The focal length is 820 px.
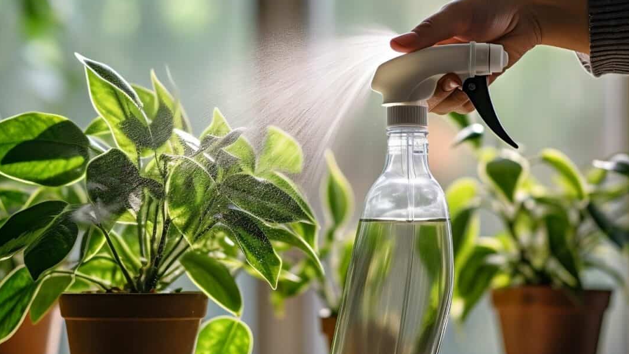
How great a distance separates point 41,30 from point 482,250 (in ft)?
2.79

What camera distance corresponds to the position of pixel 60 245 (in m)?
0.64

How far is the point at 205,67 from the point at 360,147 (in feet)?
0.94

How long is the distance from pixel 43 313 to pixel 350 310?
0.95 ft

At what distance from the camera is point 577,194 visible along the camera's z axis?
3.28ft

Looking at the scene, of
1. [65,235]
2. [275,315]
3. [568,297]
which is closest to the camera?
[65,235]

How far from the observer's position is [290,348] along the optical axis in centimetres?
130

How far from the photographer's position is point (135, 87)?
789 mm

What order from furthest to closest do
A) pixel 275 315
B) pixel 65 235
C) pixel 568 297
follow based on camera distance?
1. pixel 275 315
2. pixel 568 297
3. pixel 65 235

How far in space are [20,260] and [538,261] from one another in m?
0.62

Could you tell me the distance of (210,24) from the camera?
139 cm

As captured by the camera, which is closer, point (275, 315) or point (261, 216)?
point (261, 216)

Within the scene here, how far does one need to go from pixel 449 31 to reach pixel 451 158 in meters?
0.59

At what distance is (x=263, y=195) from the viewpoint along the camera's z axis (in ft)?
2.28

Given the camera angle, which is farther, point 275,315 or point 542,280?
point 275,315

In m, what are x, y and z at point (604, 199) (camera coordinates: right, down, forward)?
(0.36, 0.03, 1.02)

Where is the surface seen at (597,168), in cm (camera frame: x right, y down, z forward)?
(39, -1, 114)

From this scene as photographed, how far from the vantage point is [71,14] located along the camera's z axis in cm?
145

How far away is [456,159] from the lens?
130cm

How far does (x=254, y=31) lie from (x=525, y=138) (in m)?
0.47

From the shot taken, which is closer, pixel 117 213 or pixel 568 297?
pixel 117 213

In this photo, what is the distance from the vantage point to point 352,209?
1121 mm

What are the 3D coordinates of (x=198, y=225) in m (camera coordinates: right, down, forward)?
(-0.10, 0.04, 0.69)
